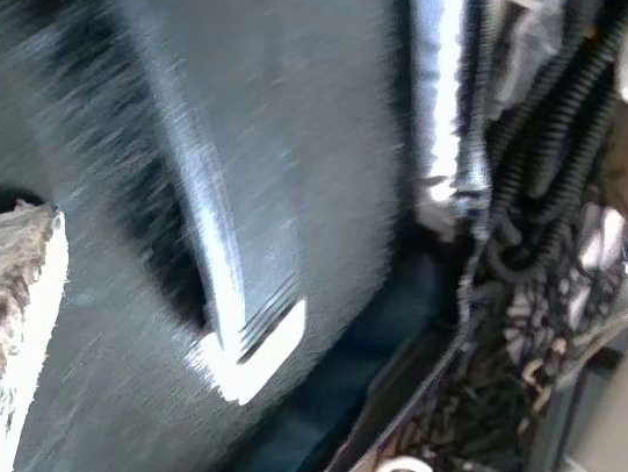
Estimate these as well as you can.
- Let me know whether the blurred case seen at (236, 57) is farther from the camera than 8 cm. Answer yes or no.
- yes
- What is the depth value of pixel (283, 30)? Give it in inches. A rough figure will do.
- about 6 in
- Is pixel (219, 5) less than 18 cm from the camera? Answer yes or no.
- yes
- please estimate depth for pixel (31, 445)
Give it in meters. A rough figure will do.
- about 0.15 m
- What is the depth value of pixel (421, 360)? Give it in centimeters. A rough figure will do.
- about 26 cm
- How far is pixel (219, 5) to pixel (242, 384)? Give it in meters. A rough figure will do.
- about 0.10 m
